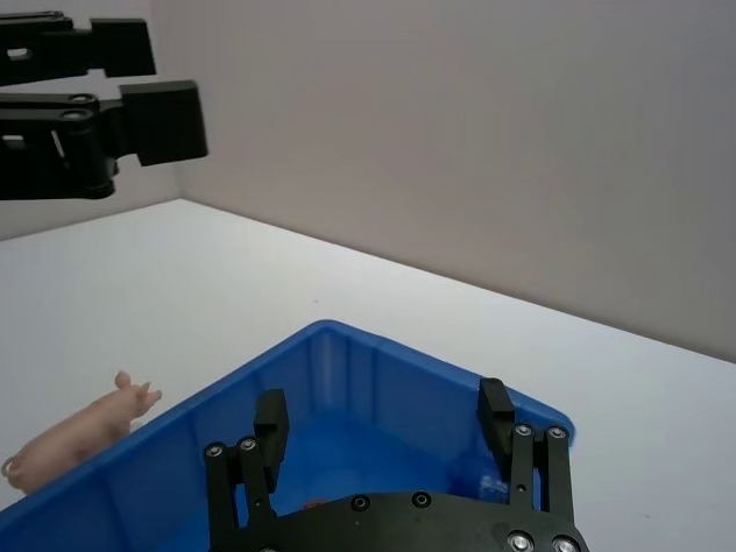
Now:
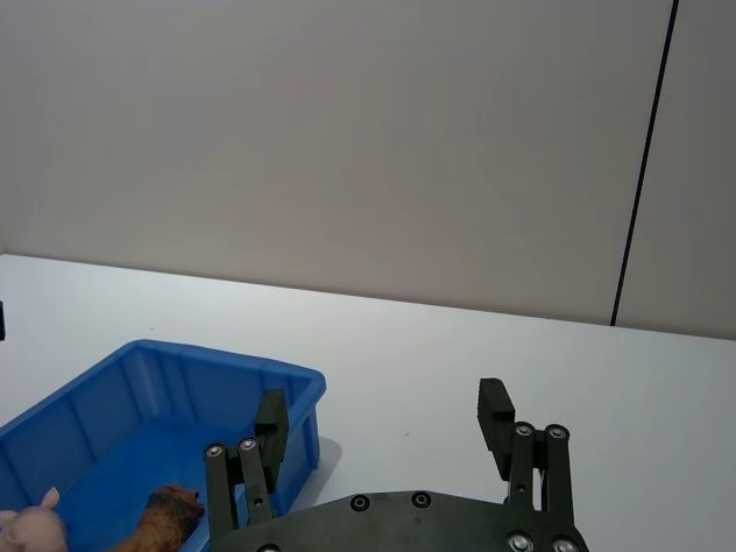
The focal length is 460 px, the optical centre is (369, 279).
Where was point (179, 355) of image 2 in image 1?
[375, 349]
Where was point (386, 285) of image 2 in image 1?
[586, 302]
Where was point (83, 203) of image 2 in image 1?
[260, 159]
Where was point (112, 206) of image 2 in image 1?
[288, 166]
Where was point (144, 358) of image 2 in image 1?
[331, 342]
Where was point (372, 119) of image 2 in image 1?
[626, 96]
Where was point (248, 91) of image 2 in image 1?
[469, 51]
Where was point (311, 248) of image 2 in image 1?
[501, 243]
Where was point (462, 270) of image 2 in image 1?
[702, 303]
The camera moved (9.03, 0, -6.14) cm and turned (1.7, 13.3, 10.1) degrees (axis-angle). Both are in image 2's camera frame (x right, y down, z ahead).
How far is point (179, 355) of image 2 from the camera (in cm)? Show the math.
Match in image 1: (375, 349)
Lens distortion: small
Without the rotation = (375, 349) rotated by (-1.7, -13.3, -10.1) degrees = (281, 372)
Parallax in x = 281 − 179 = 102 px
Pixels from centre = 281 − 369 = -88 px
Depth = (focal length × move right − pixels from centre × move ahead) / parallax = (460 × 9.03 − (-88) × (-6.14)) / 102 = (4153.8 − 540.32) / 102 = 3613.48 / 102 = 35.4 cm
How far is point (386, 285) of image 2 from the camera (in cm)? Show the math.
Match in image 1: (586, 302)
Lens distortion: small
Without the rotation = (586, 302) rotated by (-1.7, -13.3, -10.1) degrees = (469, 287)
Parallax in x = 469 − 386 = 83 px
Pixels from centre = 469 − 369 = 100 px
Depth = (focal length × move right − pixels from centre × move ahead) / parallax = (460 × 9.03 − 100 × (-6.14)) / 83 = (4153.8 − (-614)) / 83 = 4767.8 / 83 = 57.4 cm
